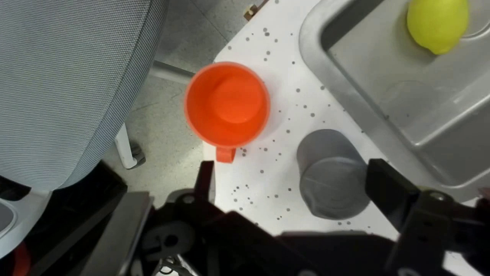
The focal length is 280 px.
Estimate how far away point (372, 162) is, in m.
0.16
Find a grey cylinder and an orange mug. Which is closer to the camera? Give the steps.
Grey cylinder: pixel (332, 184), depth ≈ 16.3 cm
Orange mug: pixel (226, 104), depth ≈ 22.6 cm
Comparison: 16.3 < 22.6
Closer to the camera: grey cylinder
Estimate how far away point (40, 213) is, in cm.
47.1
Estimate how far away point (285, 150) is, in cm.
23.0
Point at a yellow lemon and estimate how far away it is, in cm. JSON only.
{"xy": [438, 24], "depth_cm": 21.5}
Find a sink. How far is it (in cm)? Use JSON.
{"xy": [347, 82], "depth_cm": 20.4}
